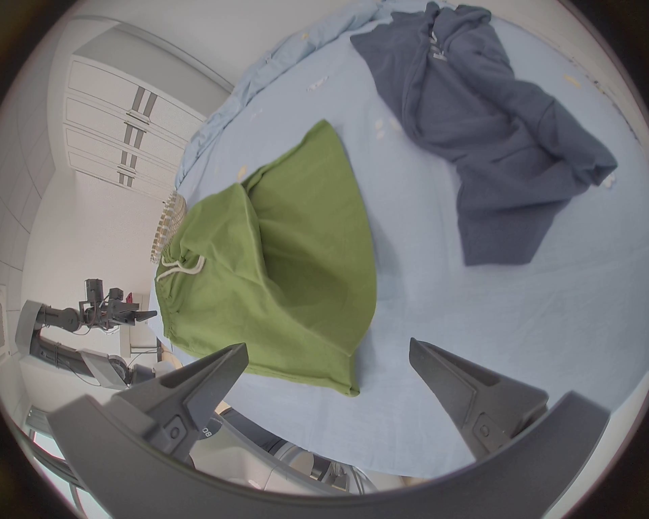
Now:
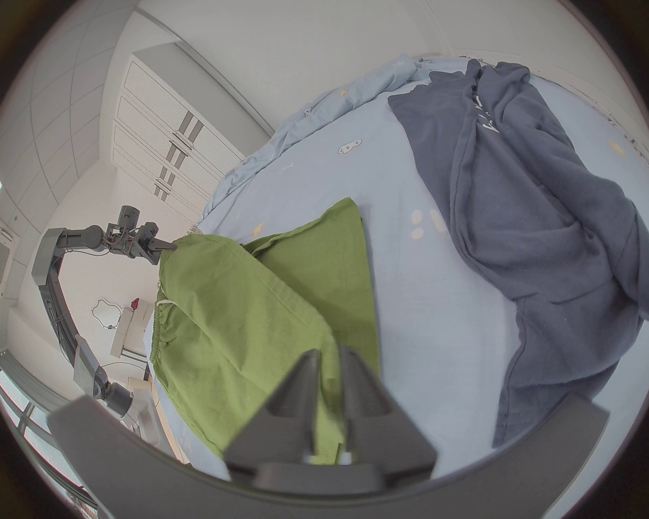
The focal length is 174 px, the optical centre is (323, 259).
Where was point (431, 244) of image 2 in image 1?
[391, 139]
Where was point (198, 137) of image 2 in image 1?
[154, 109]
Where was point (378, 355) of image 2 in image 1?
[364, 214]
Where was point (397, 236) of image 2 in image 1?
[365, 139]
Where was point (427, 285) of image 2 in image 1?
[391, 164]
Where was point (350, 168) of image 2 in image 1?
[321, 100]
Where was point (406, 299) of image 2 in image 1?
[377, 176]
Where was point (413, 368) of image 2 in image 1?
[391, 217]
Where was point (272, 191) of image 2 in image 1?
[248, 137]
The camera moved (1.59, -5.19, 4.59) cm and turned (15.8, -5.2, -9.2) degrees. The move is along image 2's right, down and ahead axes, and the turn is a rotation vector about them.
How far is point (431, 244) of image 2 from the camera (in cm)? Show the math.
In image 1: (391, 139)
Lens distortion: too large to triangulate
Depth ≈ 11.9 cm
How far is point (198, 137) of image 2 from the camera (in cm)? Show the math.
In image 1: (154, 109)
Lens distortion: too large to triangulate
Depth ≈ 104.7 cm
